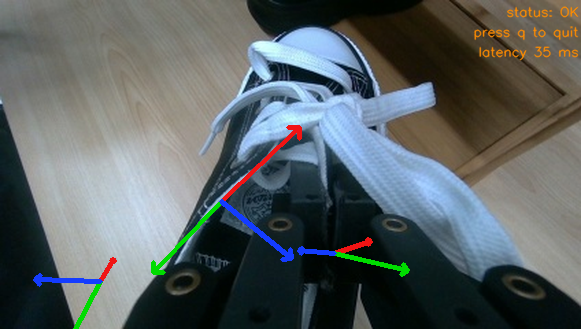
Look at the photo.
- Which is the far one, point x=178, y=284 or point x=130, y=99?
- point x=130, y=99
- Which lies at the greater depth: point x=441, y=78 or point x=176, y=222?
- point x=441, y=78
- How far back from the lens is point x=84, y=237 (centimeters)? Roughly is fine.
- about 27 centimetres
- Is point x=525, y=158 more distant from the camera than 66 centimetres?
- no
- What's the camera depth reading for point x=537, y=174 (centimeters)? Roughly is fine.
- about 29 centimetres
